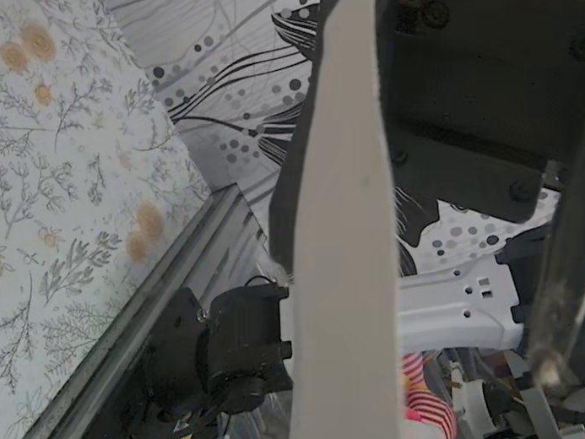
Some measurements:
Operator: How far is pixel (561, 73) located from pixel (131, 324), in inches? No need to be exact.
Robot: I'd say 19 in.
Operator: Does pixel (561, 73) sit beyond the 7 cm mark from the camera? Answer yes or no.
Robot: Yes.
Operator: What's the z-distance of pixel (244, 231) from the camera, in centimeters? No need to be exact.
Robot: Somewhere near 82 cm.
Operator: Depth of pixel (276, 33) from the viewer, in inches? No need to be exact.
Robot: 28 in from the camera.
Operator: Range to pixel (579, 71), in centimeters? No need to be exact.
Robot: The camera is 15 cm from pixel (579, 71).
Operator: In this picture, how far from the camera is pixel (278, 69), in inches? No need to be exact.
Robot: Approximately 29 in.
